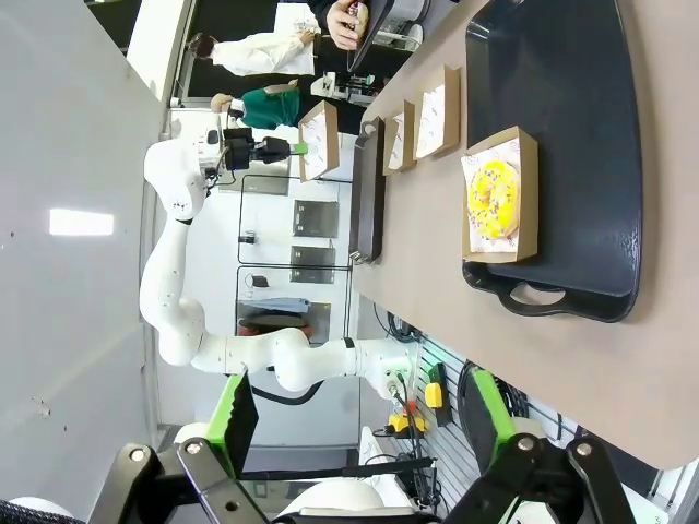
<question>I'm checking: pixel (110, 132) further than 4 m from the camera? Answer in JSON.</question>
<answer>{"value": false}</answer>
<question>Does pixel (229, 308) fall at a range of less than 1.7 m from the camera? Answer in JSON.</question>
<answer>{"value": false}</answer>
<question>Estimate the distance from the camera to pixel (267, 61). I need it in m. Answer in JSON.</question>
<answer>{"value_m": 2.11}</answer>
<question>Tell me if pixel (417, 85) is nearer to the camera than 2 m. Answer in JSON.</question>
<answer>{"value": true}</answer>
<question>Measure pixel (417, 85) to pixel (69, 326), straight line. I need it in m. Answer in JSON.</question>
<answer>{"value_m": 2.62}</answer>
